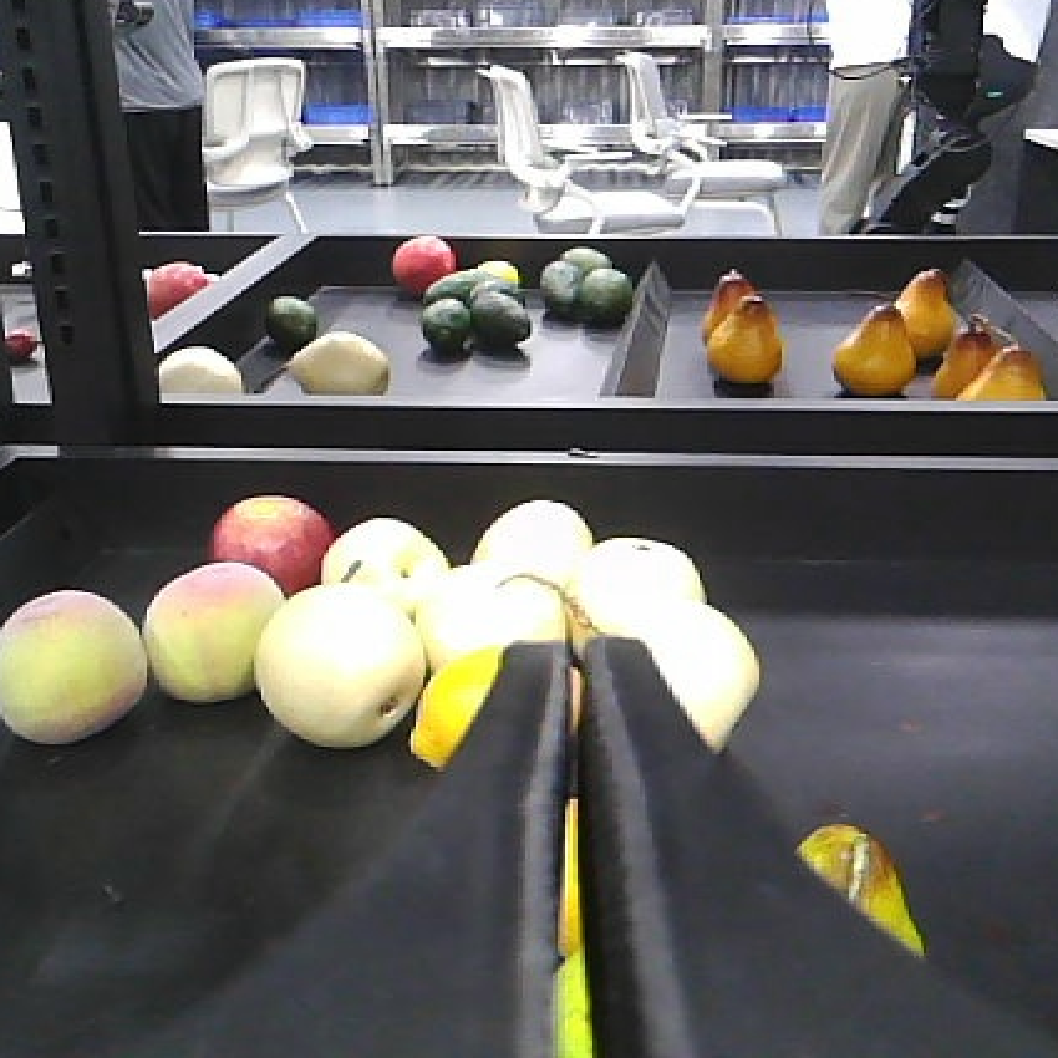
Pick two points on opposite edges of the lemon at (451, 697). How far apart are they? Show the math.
True size: about 5.6 cm
Opposite edges: (421, 760), (474, 653)
Size in the image = sqrt((474 - 421)^2 + (760 - 653)^2) = 119 px
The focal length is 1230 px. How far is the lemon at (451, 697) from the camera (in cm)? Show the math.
Distance from the camera = focal length * true size / size in the image = 1230 * 5.6 / 119 = 57.9 cm
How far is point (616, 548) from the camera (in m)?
0.712
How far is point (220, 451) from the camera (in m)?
0.871
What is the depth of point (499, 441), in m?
0.955
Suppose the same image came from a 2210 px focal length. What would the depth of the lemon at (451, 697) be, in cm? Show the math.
Distance from the camera = focal length * true size / size in the image = 2210 * 5.6 / 119 = 104.0 cm
